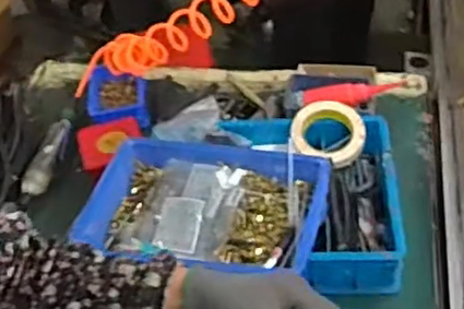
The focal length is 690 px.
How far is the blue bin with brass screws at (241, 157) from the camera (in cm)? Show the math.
Opposite edges: (91, 190), (323, 220)
True size ≈ 31.1 cm
Size in the image = √((323 - 91)² + (220 - 190)²) = 234 px
Depth = focal length · true size / size in the image = 690 · 31.1 / 234 = 91.7 cm
